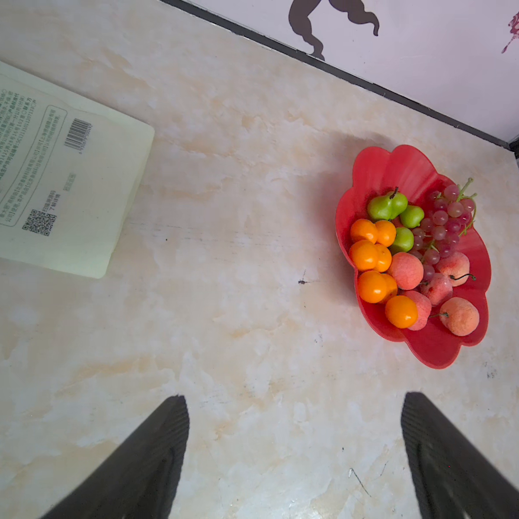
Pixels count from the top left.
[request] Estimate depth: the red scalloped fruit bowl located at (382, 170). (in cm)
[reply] 37.7 cm or so.
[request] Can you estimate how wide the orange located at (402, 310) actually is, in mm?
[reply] Somewhere near 34 mm.
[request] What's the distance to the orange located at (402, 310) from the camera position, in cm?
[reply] The camera is 30.8 cm from the orange located at (402, 310).
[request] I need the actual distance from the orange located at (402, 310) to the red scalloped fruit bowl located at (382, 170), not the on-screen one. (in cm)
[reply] roughly 17.1 cm
